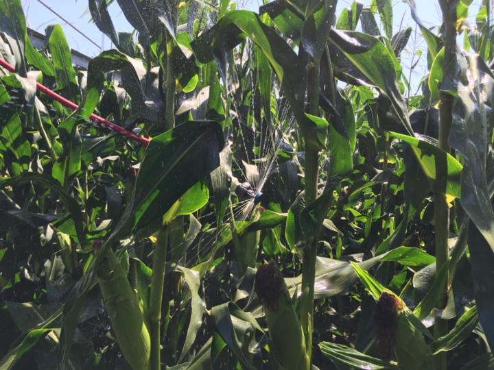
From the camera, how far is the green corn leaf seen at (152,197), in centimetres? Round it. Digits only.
82
